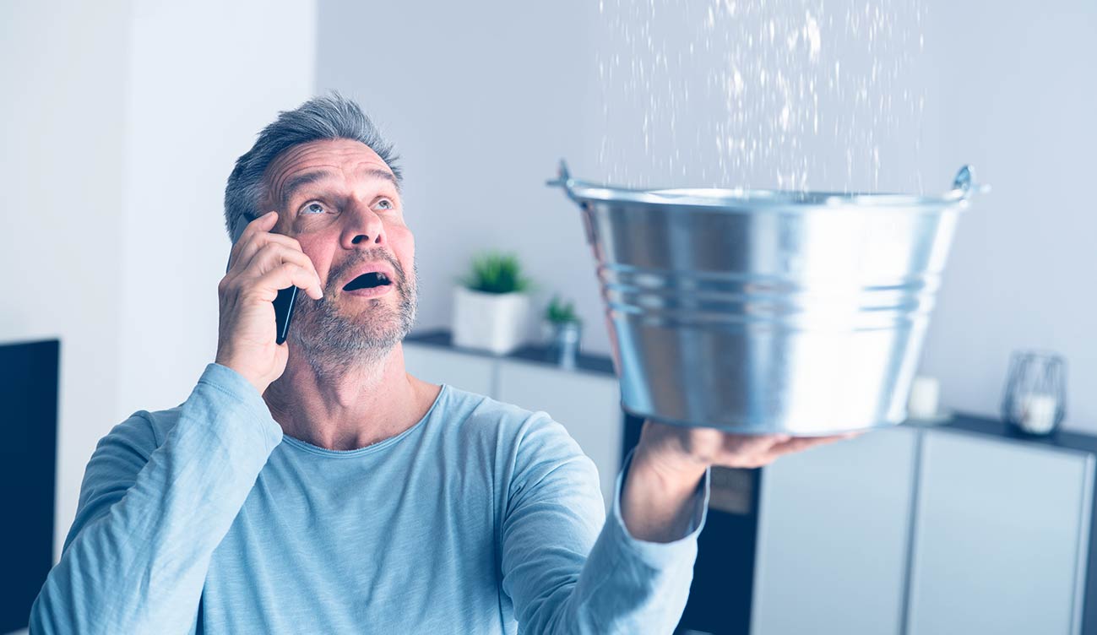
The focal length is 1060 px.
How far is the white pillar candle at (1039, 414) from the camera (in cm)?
287.1
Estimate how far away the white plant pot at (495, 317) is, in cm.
372.5
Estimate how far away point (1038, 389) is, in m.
2.924
